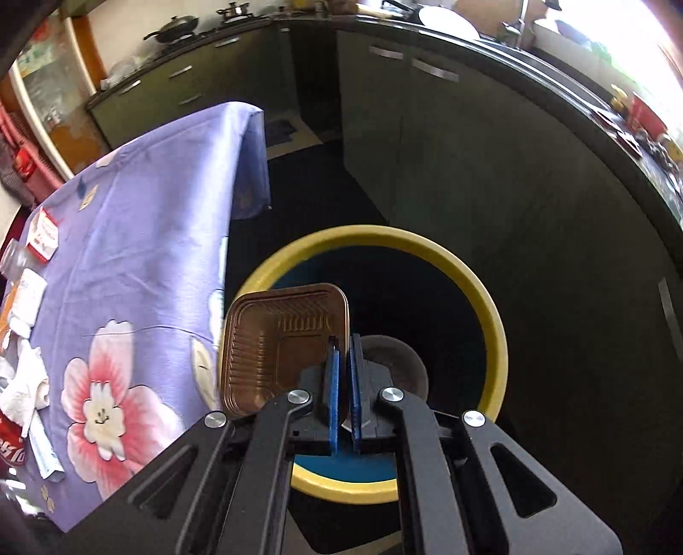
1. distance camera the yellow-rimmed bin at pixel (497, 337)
Approx. 18.3 cm.
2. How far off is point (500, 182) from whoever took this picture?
Approx. 39.5 cm.
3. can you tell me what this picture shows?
a black gripper holds a brown plastic tray over a round bin with a yellow rim, in a kitchen with dark green cabinets and a table covered by a purple flowery cloth.
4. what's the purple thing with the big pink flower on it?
it's a floral tablecloth draped over a table.
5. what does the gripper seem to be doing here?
throwing away an empty tray
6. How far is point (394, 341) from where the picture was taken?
Approx. 32.9 cm.
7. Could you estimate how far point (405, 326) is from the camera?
Approx. 30.6 cm.
